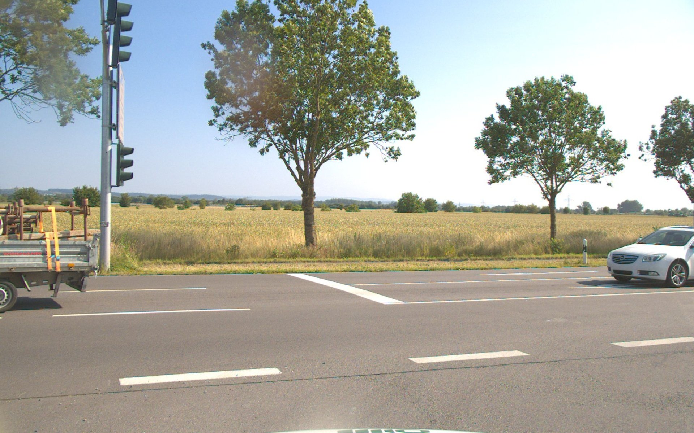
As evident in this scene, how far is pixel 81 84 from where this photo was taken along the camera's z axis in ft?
82.2

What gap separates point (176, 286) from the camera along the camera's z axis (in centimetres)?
1324

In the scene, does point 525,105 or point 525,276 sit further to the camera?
point 525,105

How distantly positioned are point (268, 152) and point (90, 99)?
31.4 ft

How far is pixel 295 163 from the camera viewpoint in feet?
89.4

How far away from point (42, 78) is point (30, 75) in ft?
9.67

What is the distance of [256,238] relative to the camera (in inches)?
1219

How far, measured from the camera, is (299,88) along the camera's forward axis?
27.3 meters

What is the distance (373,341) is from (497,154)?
27.6 meters

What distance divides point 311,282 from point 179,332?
7141 mm

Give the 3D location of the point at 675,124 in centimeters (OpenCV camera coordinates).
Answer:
(2160, -564, 3911)

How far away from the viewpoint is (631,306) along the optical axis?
1100cm

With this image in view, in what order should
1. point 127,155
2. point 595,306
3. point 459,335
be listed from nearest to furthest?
1. point 459,335
2. point 595,306
3. point 127,155

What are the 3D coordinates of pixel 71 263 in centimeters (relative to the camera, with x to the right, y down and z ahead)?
(-451, 78, 935)

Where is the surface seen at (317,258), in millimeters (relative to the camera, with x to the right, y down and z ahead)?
(-1617, 1963, 26533)

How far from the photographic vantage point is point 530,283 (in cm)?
1474

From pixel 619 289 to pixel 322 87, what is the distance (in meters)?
17.8

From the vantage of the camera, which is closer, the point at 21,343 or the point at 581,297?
the point at 21,343

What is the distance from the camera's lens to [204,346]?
7.00 metres

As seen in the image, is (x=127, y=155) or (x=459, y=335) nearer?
(x=459, y=335)

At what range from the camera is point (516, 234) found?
38.7 metres

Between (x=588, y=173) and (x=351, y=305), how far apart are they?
85.4ft

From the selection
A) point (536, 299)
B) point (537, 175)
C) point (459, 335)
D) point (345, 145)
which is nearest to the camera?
point (459, 335)
